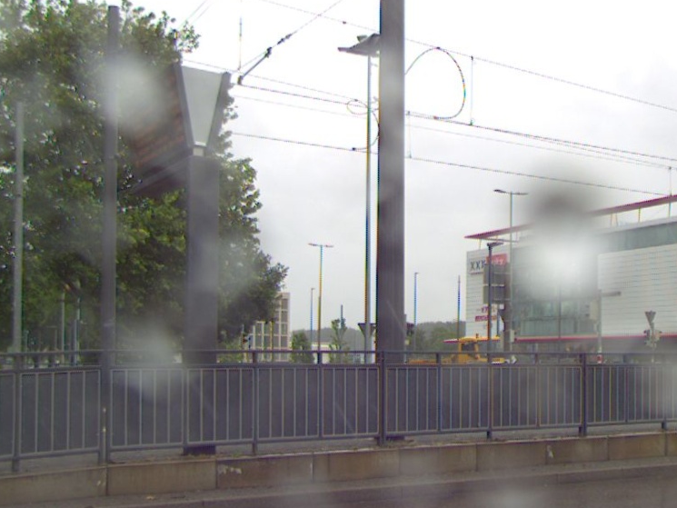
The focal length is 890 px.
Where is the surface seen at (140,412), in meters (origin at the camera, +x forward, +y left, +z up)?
(7.93, 1.76, -1.36)

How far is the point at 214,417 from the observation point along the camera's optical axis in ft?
27.1

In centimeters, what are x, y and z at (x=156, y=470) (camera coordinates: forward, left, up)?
(778, 159, -183)

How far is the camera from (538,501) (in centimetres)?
976

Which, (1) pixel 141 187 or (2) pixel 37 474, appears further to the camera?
(1) pixel 141 187

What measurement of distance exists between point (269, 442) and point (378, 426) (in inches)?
46.9

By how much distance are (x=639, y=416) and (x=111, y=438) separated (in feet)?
23.4

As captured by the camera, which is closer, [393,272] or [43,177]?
[393,272]

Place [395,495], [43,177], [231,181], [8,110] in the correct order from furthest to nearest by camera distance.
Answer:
1. [231,181]
2. [43,177]
3. [395,495]
4. [8,110]

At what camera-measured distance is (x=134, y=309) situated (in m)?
37.5

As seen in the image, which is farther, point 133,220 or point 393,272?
point 133,220

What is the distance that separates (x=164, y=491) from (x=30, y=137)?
3253cm

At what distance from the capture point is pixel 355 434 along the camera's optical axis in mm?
9193

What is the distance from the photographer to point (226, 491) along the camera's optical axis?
7915 mm

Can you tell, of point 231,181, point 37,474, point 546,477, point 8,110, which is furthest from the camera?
point 231,181

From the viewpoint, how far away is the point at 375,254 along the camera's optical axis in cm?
987

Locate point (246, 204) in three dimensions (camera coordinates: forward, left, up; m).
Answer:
(40.28, 4.03, 2.03)

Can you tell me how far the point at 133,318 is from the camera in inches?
1549

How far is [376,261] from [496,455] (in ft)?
7.97

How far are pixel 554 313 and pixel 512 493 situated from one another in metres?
71.0

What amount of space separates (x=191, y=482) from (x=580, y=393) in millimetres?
4943

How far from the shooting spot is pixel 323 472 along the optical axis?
28.3 ft

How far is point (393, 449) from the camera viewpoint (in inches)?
357
